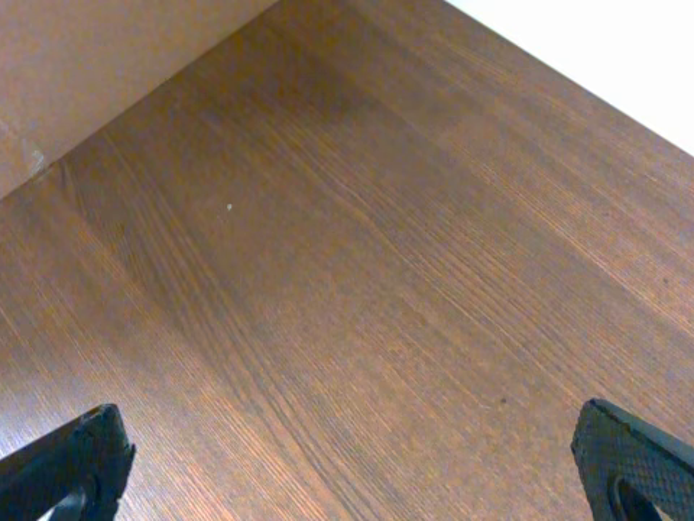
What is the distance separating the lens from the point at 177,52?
1.569ft

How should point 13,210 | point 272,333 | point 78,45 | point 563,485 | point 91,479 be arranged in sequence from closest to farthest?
point 91,479
point 563,485
point 272,333
point 78,45
point 13,210

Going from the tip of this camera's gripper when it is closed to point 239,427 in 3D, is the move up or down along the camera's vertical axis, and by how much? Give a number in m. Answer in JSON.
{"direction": "down", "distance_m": 0.089}

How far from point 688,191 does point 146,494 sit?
0.499 meters

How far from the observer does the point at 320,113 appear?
45.9cm

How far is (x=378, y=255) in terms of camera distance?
1.294ft

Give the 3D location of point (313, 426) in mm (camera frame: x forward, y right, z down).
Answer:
(344, -25, 121)

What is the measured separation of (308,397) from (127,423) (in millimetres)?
137

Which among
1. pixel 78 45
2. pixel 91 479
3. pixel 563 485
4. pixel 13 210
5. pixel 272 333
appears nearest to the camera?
pixel 91 479

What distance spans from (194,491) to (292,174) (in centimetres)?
26.9

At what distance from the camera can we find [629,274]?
0.373 meters

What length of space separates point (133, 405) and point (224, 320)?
0.092 metres

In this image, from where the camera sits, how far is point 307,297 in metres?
0.384

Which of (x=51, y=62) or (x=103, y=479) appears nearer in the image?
(x=103, y=479)

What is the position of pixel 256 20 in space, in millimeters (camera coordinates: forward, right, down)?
(517, -99, -263)

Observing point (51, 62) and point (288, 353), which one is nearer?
point (288, 353)

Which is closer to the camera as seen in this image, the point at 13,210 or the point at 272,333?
the point at 272,333

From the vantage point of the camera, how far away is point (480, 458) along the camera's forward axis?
32.7 cm

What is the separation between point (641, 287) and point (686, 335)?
0.153ft

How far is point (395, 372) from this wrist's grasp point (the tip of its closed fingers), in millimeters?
267

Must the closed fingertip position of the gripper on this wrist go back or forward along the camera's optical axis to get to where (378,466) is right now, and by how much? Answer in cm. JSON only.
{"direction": "forward", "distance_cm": 23.5}

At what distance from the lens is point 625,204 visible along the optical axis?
398mm

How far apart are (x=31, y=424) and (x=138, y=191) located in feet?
0.686

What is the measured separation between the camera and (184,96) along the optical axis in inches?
18.89

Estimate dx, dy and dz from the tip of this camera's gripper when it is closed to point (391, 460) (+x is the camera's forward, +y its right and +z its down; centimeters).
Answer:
(23.5, 3.0, 10.8)

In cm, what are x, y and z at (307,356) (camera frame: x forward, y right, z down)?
(36.5, -3.1, 7.4)

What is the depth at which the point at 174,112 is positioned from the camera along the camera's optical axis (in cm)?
47.2
